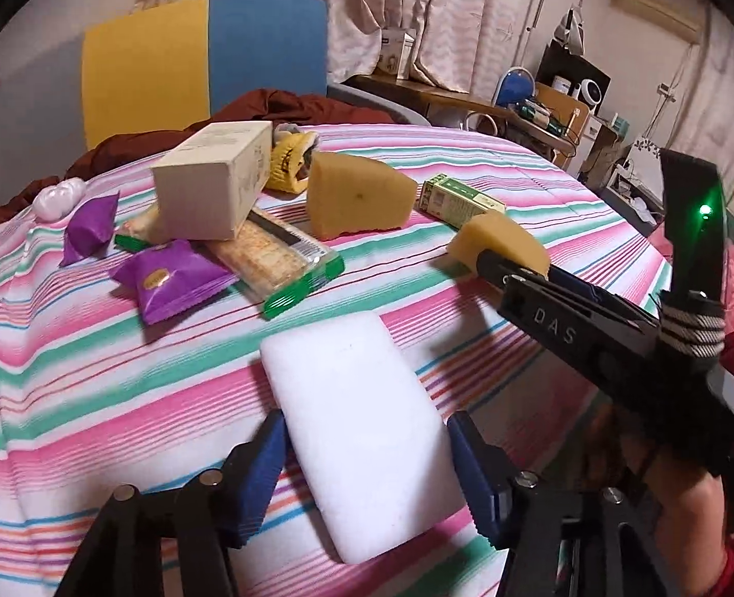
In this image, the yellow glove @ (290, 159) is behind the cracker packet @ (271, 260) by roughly 78 mm.
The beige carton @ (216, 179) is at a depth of 147 mm.
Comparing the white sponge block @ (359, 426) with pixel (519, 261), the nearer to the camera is the white sponge block @ (359, 426).
